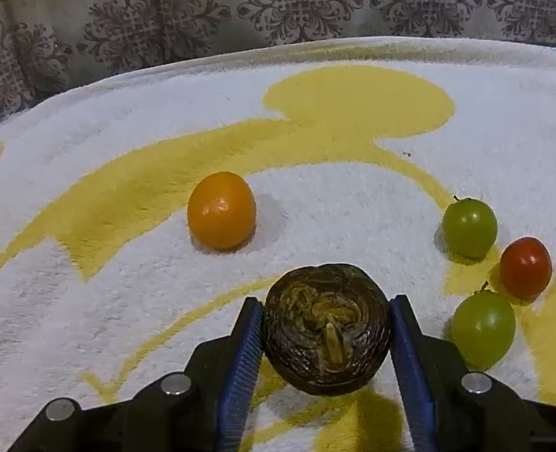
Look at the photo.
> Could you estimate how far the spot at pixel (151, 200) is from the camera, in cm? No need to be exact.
about 24 cm
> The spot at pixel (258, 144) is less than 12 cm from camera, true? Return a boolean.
false
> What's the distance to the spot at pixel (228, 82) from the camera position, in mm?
about 351 mm
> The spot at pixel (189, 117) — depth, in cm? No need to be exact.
about 30 cm
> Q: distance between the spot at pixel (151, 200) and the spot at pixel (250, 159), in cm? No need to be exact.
about 7 cm
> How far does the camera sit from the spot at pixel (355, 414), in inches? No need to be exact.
about 6 in
